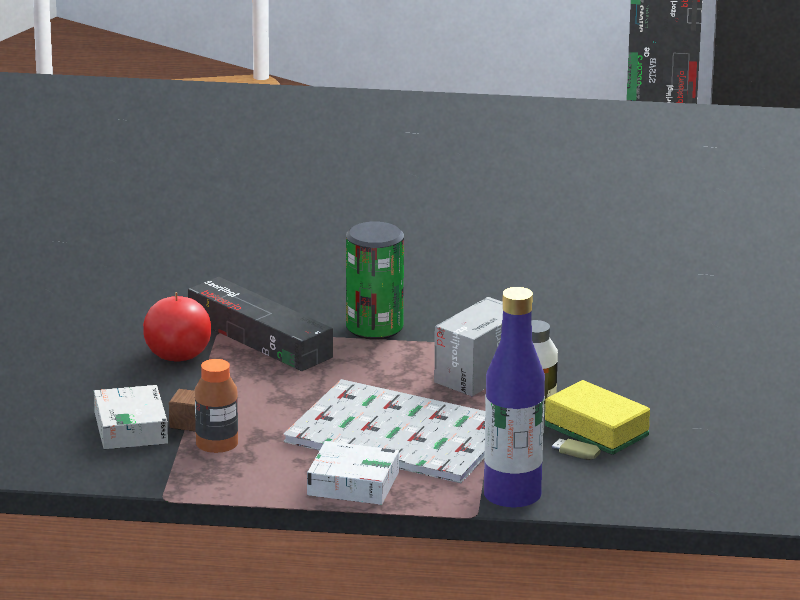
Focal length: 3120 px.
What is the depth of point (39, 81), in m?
4.277
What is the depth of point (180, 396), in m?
3.369
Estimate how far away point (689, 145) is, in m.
4.090
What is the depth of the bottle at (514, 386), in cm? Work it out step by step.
Physical size ~ 23.6 cm
Endpoints: (511, 506), (518, 287)
Apparent size = sqrt((518 - 511)**2 + (506 - 287)**2) = 219 px
Distance = focal length * physical size / apparent size = 3120 * 23.6 / 219 = 336.2 cm
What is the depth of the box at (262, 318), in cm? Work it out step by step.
Physical size ~ 6.0 cm
Endpoints: (249, 346), (271, 300)
Apparent size = sqrt((271 - 249)**2 + (346 - 300)**2) = 51 px
Distance = focal length * physical size / apparent size = 3120 * 6.0 / 51 = 367.1 cm
